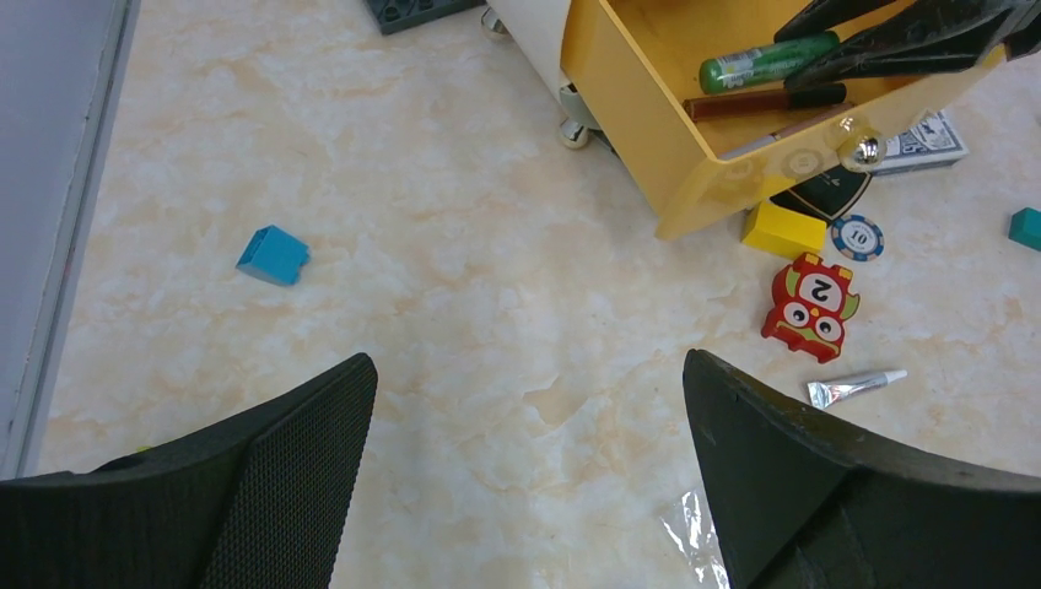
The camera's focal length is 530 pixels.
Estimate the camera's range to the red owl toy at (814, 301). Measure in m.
0.367 m
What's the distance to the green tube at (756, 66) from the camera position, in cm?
26.9 cm
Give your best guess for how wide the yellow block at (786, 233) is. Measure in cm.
3.3 cm
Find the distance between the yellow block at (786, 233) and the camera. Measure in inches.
15.0 in
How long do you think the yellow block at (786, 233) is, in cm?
5.6 cm
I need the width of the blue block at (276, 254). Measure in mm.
37 mm
